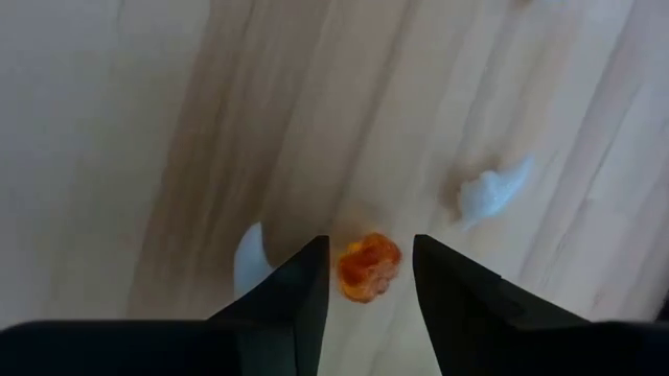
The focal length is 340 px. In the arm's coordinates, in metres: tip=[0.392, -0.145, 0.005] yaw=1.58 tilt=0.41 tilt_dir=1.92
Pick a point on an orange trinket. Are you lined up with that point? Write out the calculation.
Orange trinket: pixel (368, 265)
Going straight down, the gripper lands at: (371, 246)
Offset right in the picture ≈ -0.003 m
Offset up in the picture ≈ -0.004 m
Picture right, in the arm's axes = (cos(yaw), sin(yaw)) = (cos(1.58), sin(1.58)) = (-0.009, 1.000)
Picture up, in the arm's axes = (-sin(yaw), cos(yaw)) = (-1.000, -0.009)
Move = offset right · picture right + offset up · picture up = -0.003 · (-0.009, 1.000) + (-0.004) · (-1.000, -0.009) = (0.004, -0.003) m
Goal = tip + move = (0.392, -0.145) + (0.004, -0.003) = (0.396, -0.148) m
Length of the move = √(0.004² + (-0.003)²) = 0.005 m
Lined up (within 0.02 m)? 0.005 < 0.02, so yes
